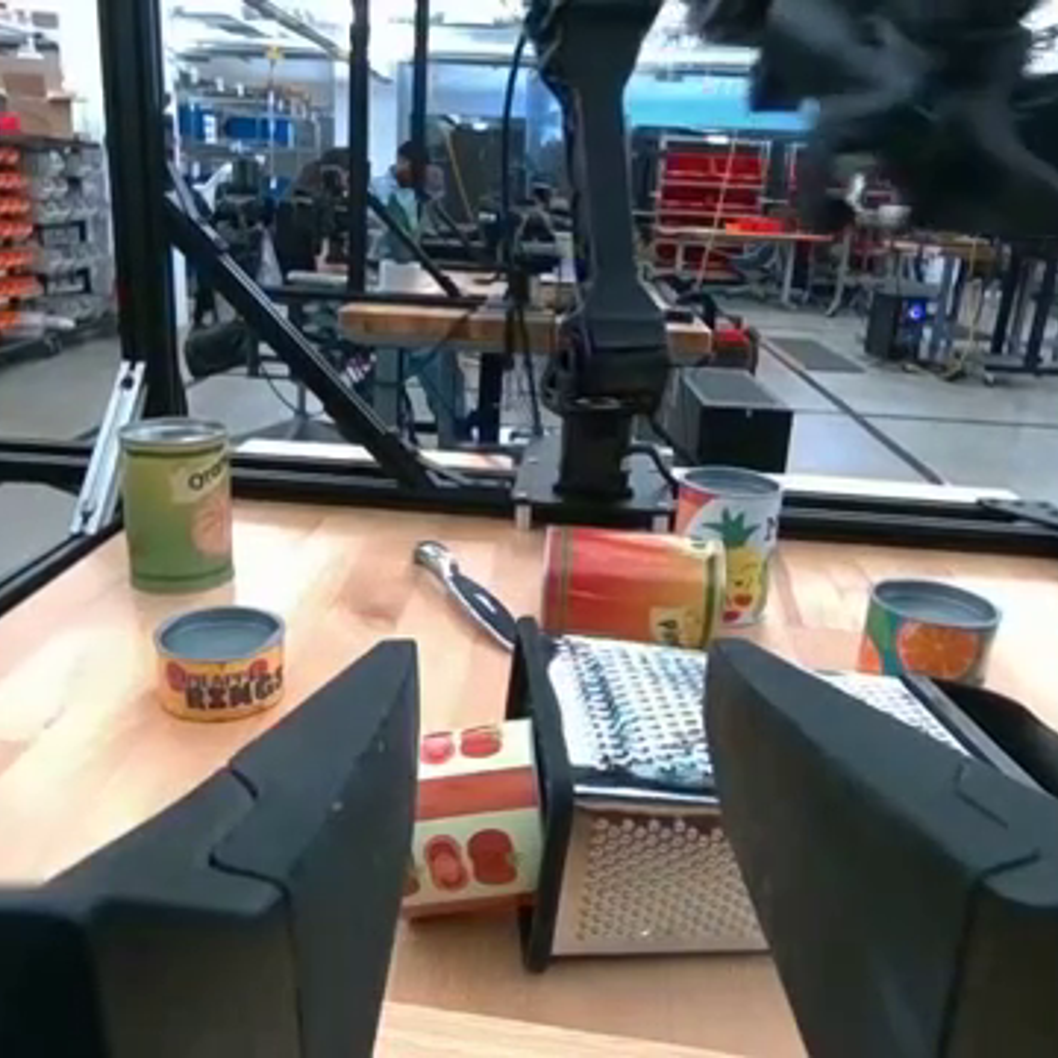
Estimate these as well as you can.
To check whether a tray fits between them, you run a ruler from the green can at (174, 445) toward the pineapple can at (730, 509). Which way in the picture does it point, left or right?
Answer: right
Put a dot at the midpoint of the pineapple can at (730, 509) and the green can at (174, 445): is the pineapple can at (730, 509) to the dot's right or left?
Answer: right
For a time-of-flight sensor at the lens, would the grater or the green can at (174, 445) return its echo earlier? Answer the grater or the green can at (174, 445).
Answer: the grater
